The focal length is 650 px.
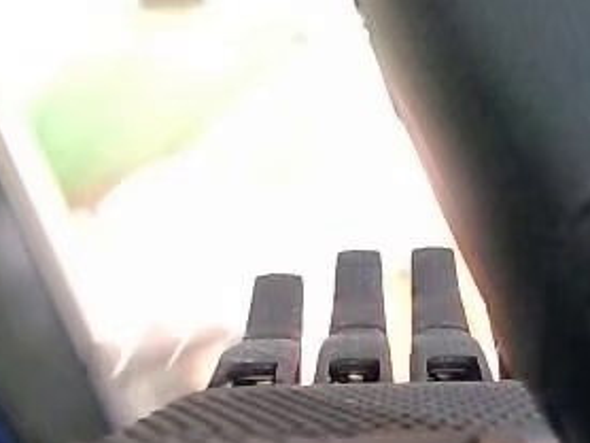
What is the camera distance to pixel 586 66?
0.183 ft

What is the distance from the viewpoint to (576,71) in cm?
5.6

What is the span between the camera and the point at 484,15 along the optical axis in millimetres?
63

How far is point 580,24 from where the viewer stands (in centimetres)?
5.8

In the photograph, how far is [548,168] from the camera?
55 millimetres

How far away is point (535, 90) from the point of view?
2.26 inches

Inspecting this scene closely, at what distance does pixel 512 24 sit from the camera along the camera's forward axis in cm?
6.1
